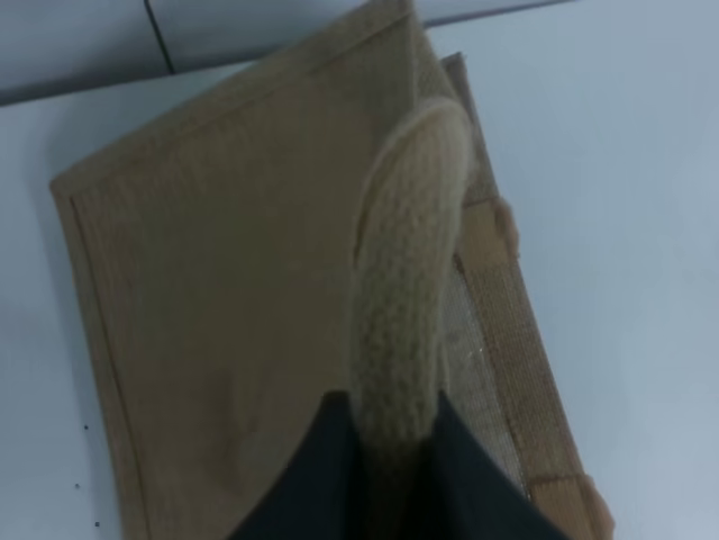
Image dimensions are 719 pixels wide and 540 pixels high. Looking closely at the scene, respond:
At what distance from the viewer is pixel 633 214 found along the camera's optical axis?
35.2cm

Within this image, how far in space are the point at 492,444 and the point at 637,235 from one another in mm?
131

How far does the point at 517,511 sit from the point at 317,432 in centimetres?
3.3

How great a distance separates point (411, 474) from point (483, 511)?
0.019 meters

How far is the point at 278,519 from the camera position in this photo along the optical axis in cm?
8.2

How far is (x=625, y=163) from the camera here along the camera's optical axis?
1.169ft

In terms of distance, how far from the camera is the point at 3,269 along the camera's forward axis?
0.366 m

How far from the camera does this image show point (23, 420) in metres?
0.356

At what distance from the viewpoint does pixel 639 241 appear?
0.350 meters

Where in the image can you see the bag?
(224, 315)

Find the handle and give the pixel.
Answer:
[404, 293]

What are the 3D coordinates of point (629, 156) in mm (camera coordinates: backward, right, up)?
(-357, 137, 61)

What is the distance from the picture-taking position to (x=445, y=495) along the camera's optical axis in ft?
0.285

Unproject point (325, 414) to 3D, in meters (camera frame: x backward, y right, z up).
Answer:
(-0.108, -0.006, -0.022)

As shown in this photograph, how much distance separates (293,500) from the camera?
0.086 meters
